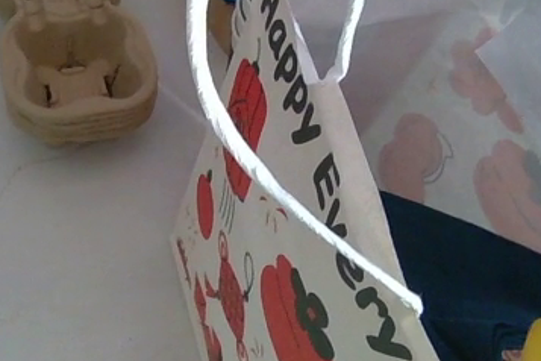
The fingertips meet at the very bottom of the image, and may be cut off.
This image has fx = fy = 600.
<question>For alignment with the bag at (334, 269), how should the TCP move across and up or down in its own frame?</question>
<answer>The gripper should go 3.5 cm right and 4.5 cm down.</answer>
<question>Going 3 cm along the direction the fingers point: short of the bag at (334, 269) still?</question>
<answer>yep</answer>
